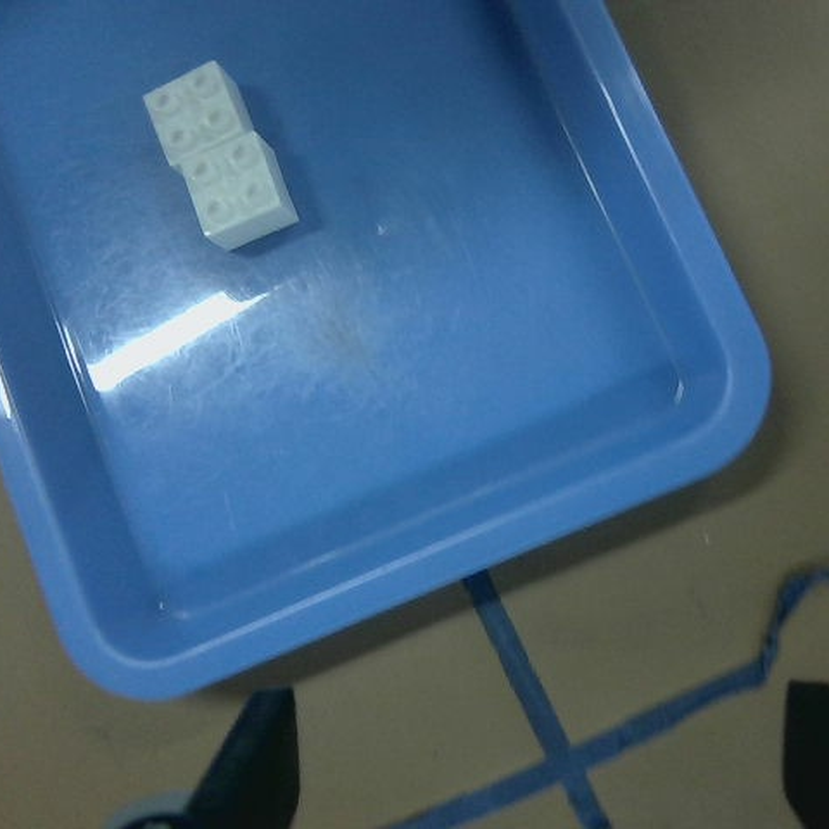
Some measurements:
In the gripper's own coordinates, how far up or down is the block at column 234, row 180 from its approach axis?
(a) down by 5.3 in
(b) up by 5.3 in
(b)
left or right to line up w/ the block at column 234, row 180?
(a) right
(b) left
(b)
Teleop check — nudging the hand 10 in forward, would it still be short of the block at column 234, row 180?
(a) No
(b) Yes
(a)
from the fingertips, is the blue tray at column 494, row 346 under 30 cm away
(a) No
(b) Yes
(b)
